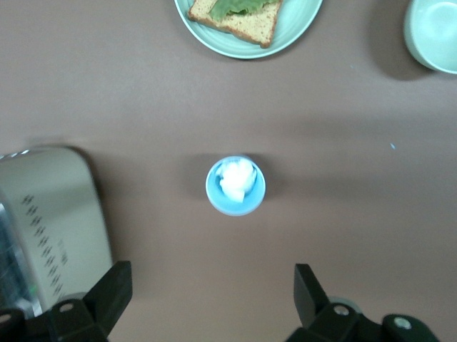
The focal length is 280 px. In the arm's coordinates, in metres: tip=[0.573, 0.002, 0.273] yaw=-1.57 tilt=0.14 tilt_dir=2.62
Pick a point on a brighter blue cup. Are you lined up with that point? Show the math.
Brighter blue cup: pixel (229, 206)
Spot straight below the gripper: (235, 183)
Offset right in the picture ≈ -0.007 m
Offset up in the picture ≈ -0.031 m
Picture right, in the arm's axes = (cos(yaw), sin(yaw)) = (cos(-1.57), sin(-1.57)) = (0.001, -1.000)
Picture up, in the arm's axes = (-sin(yaw), cos(yaw)) = (1.000, 0.001)
Move = offset right × picture right + offset up × picture up = -0.007 × (0.001, -1.000) + (-0.031) × (1.000, 0.001) = (-0.031, 0.007) m
New position = tip + move = (0.573, 0.002) + (-0.031, 0.007) = (0.542, 0.009) m
Length of the move = √((-0.031)² + 0.007²) = 0.032 m
Lined up (within 0.02 m)? 0.032 ≥ 0.02, so no
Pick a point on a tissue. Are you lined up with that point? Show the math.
Tissue: pixel (237, 174)
Spot straight below the gripper: (235, 183)
Offset right in the picture ≈ 0.003 m
Offset up in the picture ≈ 0.012 m
Picture right, in the arm's axes = (cos(yaw), sin(yaw)) = (cos(-1.57), sin(-1.57)) = (0.001, -1.000)
Picture up, in the arm's axes = (-sin(yaw), cos(yaw)) = (1.000, 0.001)
Move = offset right × picture right + offset up × picture up = 0.003 × (0.001, -1.000) + 0.012 × (1.000, 0.001) = (0.012, -0.003) m
New position = tip + move = (0.573, 0.002) + (0.012, -0.003) = (0.585, -0.001) m
Length of the move = √(0.012² + (-0.003)²) = 0.012 m
Lined up (within 0.02 m)? 0.012 < 0.02, so yes
